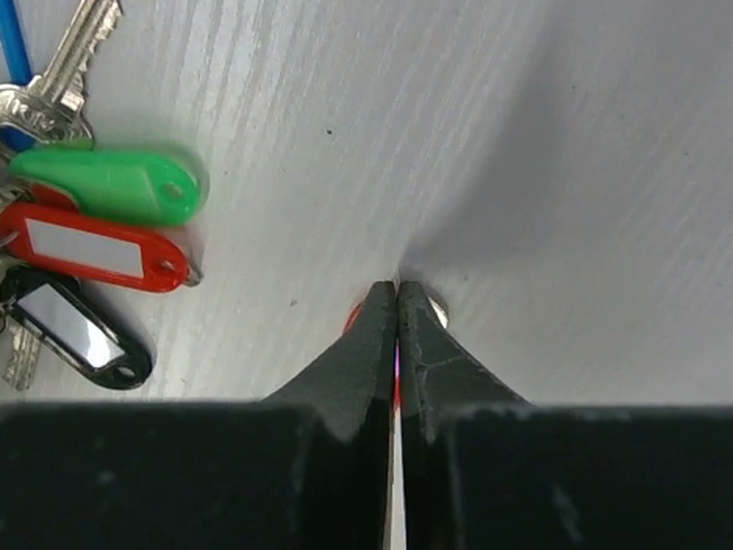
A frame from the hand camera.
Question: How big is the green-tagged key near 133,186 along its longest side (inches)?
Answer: 1.6 inches

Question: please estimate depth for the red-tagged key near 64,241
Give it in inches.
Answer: 6.1 inches

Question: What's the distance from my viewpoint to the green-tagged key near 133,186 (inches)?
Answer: 5.9 inches

